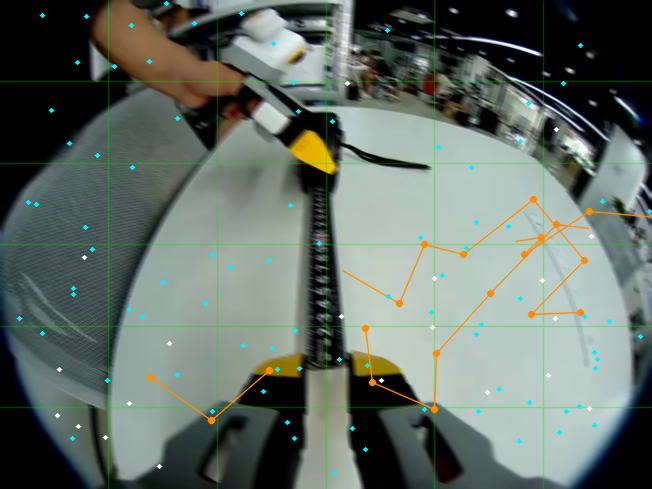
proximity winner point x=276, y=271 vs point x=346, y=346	Point x=346, y=346.
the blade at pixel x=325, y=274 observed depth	6.2 in.
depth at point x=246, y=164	11.5 in.
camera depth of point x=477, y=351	5.4 in.
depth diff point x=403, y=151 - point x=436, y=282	6.3 in.
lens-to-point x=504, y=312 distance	6.2 in.
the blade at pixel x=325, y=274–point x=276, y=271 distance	1.9 in.
